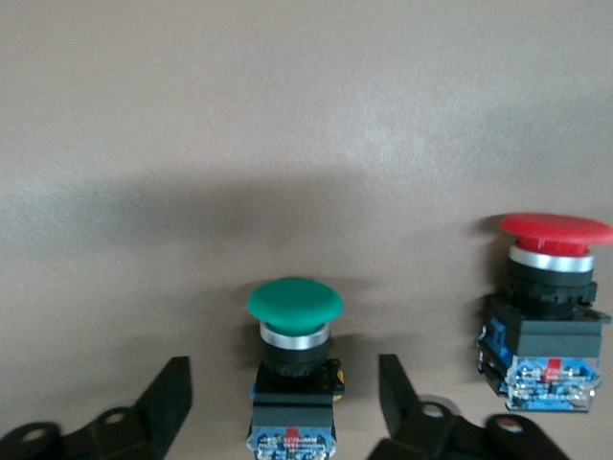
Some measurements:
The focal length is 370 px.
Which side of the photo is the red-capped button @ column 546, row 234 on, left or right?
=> right
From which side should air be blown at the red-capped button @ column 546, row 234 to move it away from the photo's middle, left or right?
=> left
